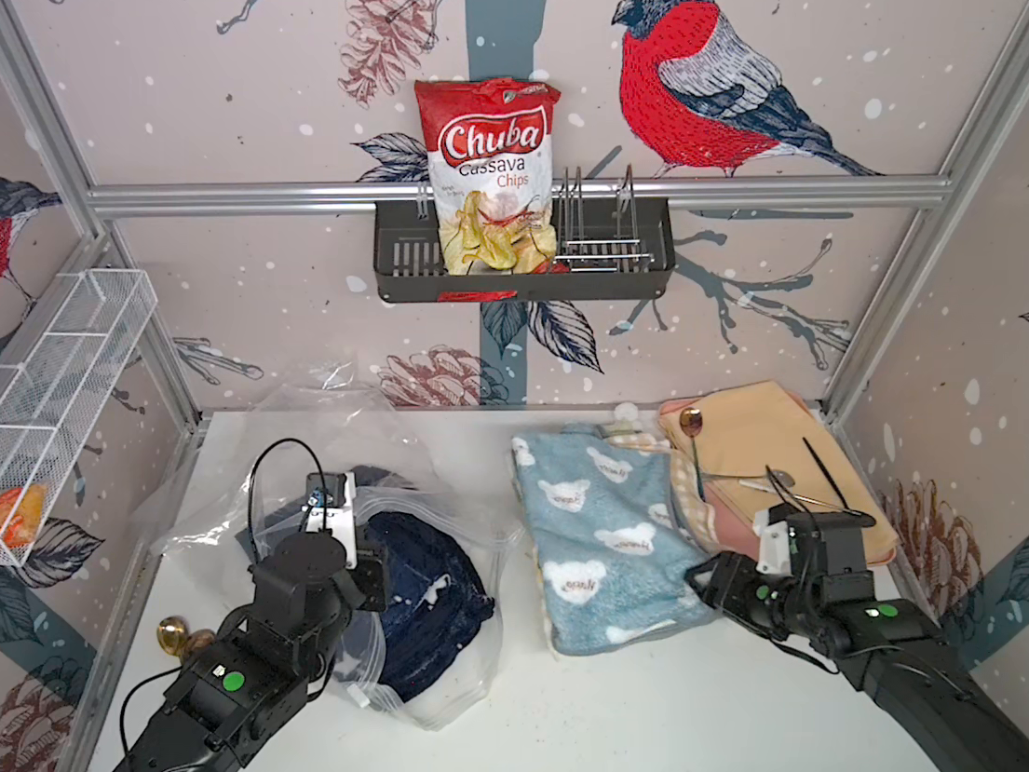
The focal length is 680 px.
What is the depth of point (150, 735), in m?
0.482
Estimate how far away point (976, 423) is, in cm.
92.3
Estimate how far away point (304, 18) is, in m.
0.810
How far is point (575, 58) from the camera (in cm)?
85.8
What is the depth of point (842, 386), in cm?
121.7
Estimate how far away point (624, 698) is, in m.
0.894
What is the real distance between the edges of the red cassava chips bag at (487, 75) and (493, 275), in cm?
23.8
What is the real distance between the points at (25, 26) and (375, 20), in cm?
41.1
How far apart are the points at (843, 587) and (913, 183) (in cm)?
63.8
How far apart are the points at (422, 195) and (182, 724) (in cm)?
71.2
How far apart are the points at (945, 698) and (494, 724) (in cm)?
51.4
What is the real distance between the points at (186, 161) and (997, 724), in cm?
106.9
